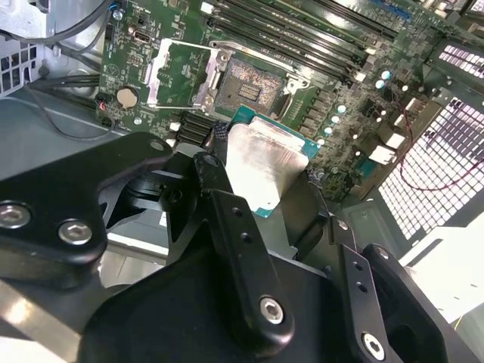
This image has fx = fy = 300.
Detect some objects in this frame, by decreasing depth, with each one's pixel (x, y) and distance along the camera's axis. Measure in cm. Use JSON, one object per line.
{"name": "black memory slot", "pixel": [197, 140], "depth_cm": 33.2}
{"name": "black cable", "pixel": [90, 104], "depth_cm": 32.4}
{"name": "black cable", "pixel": [88, 77], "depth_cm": 30.5}
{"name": "black cable", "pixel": [88, 62], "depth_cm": 30.0}
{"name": "black cable", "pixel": [45, 113], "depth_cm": 29.0}
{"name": "green motherboard", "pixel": [335, 73], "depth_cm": 28.6}
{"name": "black memory slot", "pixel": [340, 65], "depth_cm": 28.1}
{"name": "black memory slot", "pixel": [311, 34], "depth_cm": 26.7}
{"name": "black memory slot", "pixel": [373, 23], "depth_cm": 25.6}
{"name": "black cable", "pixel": [94, 41], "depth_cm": 24.4}
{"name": "black cable", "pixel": [78, 28], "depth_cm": 22.1}

